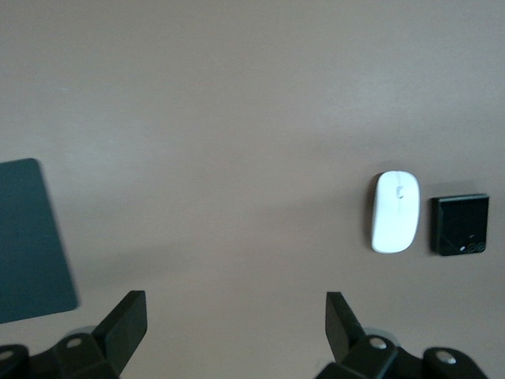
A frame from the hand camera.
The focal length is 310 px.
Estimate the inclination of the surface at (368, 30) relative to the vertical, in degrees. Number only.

90

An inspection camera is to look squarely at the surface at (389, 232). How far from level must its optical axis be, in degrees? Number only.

80

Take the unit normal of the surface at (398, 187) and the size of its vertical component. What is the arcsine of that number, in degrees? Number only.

73

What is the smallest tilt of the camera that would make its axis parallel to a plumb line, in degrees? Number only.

10

